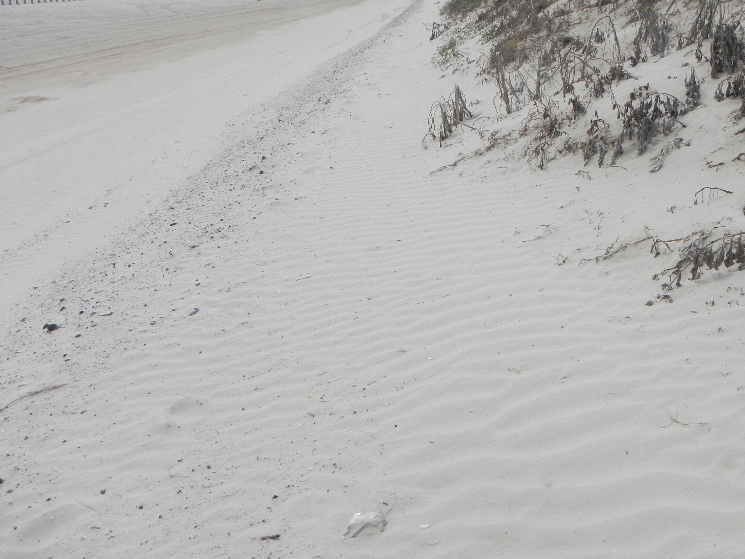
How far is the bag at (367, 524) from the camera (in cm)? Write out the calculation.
Edge pixels: (343, 534), (386, 524)
True span ≈ 13.1 cm
Apparent span = sqrt((386 - 343)^2 + (534 - 524)^2) = 44 px
Focal length ≈ 800 px
Depth = focal length * true span / apparent span = 800 * 13.1 / 44 = 238.2 cm
